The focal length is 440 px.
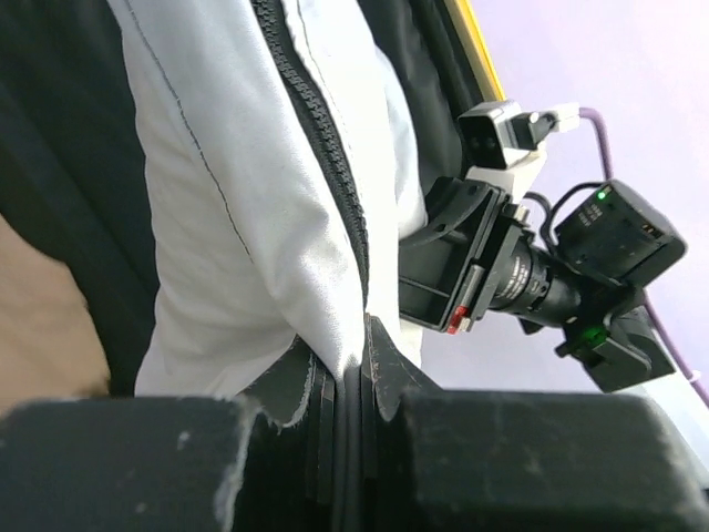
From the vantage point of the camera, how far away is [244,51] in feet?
0.370

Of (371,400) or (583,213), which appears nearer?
(371,400)

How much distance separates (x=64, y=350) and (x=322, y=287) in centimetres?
32.4

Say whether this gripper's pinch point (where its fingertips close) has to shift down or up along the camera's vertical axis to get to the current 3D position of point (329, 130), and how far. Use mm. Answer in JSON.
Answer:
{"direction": "up", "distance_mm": 55}

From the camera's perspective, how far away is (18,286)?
0.331m

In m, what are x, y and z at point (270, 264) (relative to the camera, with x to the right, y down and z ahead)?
(-0.021, -0.001, 0.110)

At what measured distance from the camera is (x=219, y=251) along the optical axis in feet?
0.437

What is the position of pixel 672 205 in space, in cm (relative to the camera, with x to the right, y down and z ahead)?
(43.5, -8.6, 58.9)

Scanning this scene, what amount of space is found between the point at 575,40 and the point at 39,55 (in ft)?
1.951

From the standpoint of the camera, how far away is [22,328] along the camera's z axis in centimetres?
32.8

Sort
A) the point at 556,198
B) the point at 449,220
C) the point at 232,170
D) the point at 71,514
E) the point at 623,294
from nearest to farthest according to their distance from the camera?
the point at 71,514 → the point at 232,170 → the point at 449,220 → the point at 623,294 → the point at 556,198

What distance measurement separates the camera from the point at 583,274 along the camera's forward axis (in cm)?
31.1

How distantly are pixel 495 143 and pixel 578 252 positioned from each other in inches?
3.77

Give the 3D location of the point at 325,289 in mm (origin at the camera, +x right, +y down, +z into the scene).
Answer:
(-7, 5, 105)

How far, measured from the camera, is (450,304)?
28.1cm

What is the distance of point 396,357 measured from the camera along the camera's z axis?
100 mm

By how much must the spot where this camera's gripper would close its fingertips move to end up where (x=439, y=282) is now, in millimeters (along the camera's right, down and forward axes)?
(59, -9, 139)

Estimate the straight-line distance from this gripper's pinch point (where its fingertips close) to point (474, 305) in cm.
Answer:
15.8

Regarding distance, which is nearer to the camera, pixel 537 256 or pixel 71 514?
pixel 71 514

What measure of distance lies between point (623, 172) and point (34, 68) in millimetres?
672

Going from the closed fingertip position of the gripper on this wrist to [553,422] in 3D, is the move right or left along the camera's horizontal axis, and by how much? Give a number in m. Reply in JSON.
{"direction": "right", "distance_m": 0.019}

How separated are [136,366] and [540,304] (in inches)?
12.58

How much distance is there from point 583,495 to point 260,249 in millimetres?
93

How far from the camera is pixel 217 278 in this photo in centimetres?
13.8

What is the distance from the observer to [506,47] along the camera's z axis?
597 mm

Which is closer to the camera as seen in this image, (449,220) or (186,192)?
(186,192)

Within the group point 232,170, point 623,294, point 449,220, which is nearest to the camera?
point 232,170
